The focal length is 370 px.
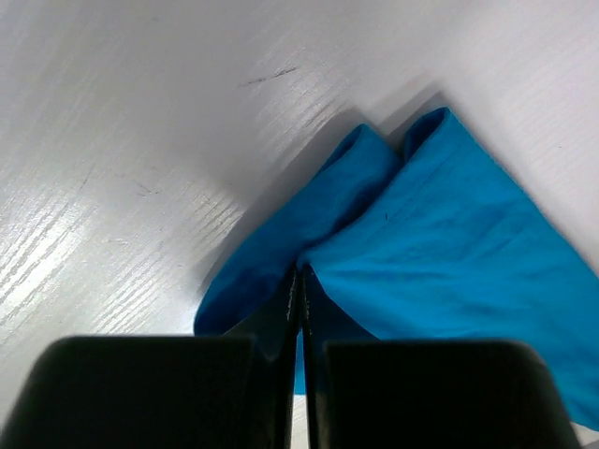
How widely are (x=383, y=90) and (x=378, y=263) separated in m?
0.07

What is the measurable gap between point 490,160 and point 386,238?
0.158ft

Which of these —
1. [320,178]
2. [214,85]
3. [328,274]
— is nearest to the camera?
[214,85]

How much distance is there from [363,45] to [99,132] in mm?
81

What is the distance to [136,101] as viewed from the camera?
101 mm

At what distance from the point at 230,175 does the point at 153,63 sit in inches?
1.62

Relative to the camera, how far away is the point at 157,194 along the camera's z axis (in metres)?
0.12

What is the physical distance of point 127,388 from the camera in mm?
30

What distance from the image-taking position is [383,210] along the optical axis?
0.13 metres

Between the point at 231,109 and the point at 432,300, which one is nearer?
the point at 231,109

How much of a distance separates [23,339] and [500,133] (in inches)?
8.54

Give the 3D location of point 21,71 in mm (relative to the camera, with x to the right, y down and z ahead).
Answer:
(-71, -40, 91)

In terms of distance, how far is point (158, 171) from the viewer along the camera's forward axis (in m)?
0.12

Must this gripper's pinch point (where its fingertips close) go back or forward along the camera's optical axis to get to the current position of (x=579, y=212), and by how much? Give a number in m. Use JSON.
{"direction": "forward", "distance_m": 0.023}

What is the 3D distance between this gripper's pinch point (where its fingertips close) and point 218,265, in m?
0.03

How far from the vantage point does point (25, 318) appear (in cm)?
15.1

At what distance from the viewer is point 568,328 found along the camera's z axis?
0.20 metres

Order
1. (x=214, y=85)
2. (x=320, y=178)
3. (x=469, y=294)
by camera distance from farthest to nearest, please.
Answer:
(x=469, y=294), (x=320, y=178), (x=214, y=85)

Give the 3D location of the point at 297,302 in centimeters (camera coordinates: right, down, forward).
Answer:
(-0.1, 2.1, 10.5)

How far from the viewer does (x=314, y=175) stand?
0.13m

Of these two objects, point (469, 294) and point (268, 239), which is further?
point (469, 294)

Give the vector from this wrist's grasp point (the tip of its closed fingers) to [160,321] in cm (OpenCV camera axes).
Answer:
(-6.3, 2.6, 1.9)

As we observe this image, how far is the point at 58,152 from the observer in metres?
0.11

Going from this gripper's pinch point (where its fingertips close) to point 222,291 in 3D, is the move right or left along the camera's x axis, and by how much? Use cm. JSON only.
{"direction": "left", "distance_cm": 3.0}

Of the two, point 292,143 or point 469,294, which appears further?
point 469,294

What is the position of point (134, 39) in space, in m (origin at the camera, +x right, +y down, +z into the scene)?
(-0.042, -0.048, 0.091)

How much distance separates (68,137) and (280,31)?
0.07 meters
